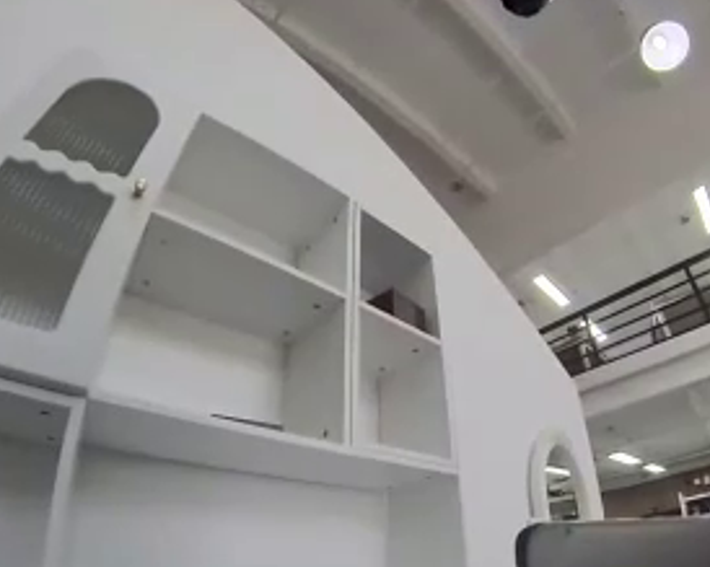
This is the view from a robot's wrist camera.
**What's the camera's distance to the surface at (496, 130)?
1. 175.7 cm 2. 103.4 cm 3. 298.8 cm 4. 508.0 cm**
4

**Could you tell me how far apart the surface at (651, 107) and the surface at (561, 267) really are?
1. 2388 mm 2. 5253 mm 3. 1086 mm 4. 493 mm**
1

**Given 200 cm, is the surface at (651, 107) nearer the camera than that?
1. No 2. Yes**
1

